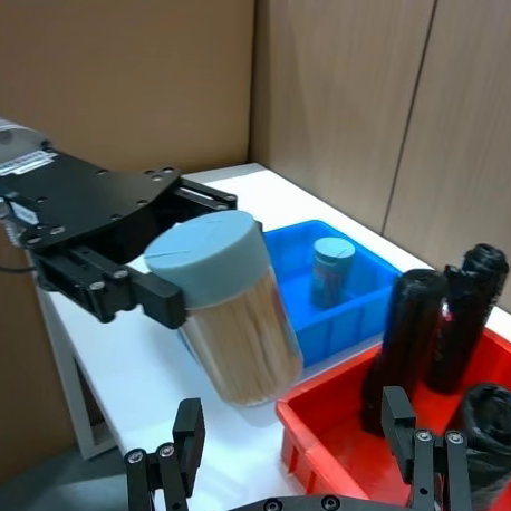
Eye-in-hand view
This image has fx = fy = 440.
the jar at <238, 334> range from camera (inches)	7
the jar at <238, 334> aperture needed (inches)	2
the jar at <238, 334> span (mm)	89
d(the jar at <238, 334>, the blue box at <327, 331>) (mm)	288
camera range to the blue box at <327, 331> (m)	0.46
